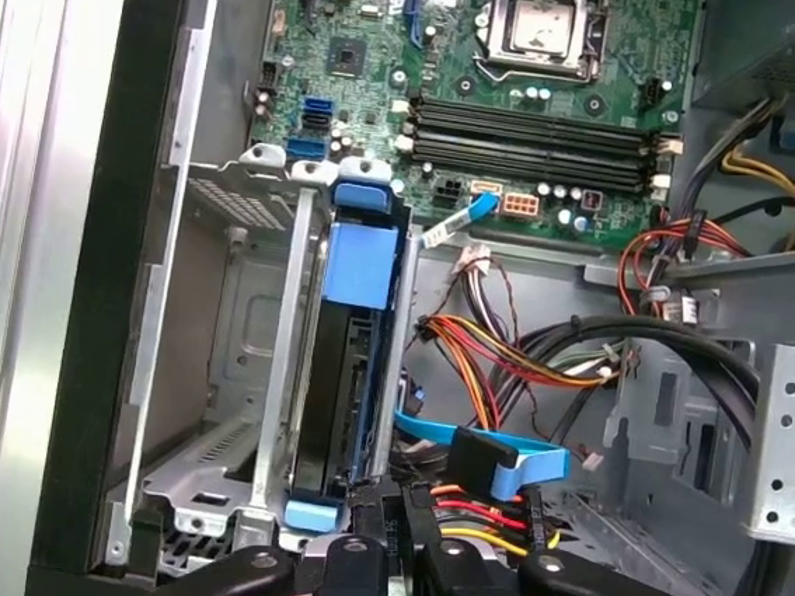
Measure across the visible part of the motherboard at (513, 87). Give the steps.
Physical size ≈ 24.9 cm
Edges: (266, 57), (683, 109)
Size in the image = sqrt((683 - 266)^2 + (109 - 57)^2) = 420 px
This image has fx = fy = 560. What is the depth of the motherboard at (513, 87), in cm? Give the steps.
Depth = focal length * physical size / size in the image = 560 * 24.9 / 420 = 33.2 cm
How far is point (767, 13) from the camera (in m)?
0.27
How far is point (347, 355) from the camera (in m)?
0.19
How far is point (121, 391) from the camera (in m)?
0.17
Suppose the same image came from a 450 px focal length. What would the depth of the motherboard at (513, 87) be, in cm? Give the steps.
Depth = focal length * physical size / size in the image = 450 * 24.9 / 420 = 26.7 cm
